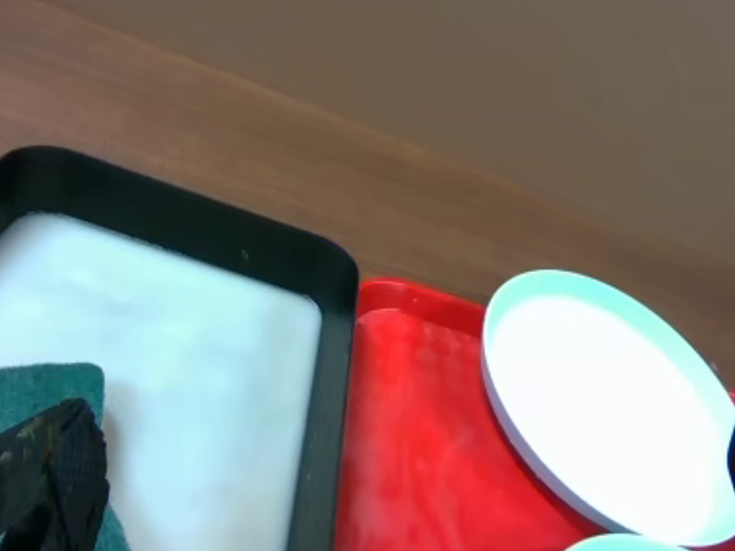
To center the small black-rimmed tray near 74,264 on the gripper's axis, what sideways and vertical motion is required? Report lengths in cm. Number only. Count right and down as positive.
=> (-17.5, 9.4)
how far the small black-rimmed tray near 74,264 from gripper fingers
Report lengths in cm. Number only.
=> 28.4
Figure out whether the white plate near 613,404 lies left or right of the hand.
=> right
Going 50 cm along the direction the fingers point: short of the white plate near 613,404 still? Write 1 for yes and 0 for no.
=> 0
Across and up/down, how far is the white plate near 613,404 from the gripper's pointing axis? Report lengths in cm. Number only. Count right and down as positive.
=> (12.5, 21.6)
